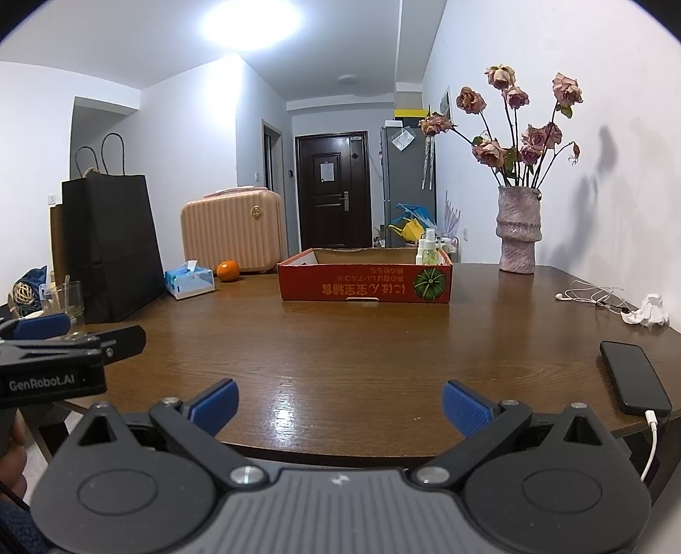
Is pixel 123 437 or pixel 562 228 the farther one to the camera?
pixel 562 228

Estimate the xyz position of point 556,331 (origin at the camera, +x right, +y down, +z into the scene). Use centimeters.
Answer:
(33.7, 7.7, 40.6)

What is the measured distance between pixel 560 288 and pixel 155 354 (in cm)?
84.1

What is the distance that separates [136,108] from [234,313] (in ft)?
12.76

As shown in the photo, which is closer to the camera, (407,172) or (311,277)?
(311,277)

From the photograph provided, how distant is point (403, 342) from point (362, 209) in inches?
191.96

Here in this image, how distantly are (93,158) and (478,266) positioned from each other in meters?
4.55

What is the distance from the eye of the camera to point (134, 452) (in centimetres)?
5.5

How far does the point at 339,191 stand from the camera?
5102 millimetres

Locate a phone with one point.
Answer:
(634, 376)

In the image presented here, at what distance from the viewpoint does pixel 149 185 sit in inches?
120.87

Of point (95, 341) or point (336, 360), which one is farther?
point (336, 360)

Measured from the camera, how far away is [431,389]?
0.974ft

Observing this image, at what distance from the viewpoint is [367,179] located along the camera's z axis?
501.1cm

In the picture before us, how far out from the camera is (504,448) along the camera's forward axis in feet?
0.22

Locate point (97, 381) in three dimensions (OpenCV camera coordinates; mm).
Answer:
(-123, 49, 118)

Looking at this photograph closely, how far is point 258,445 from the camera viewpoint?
0.741 feet

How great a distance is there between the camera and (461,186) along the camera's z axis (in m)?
2.21
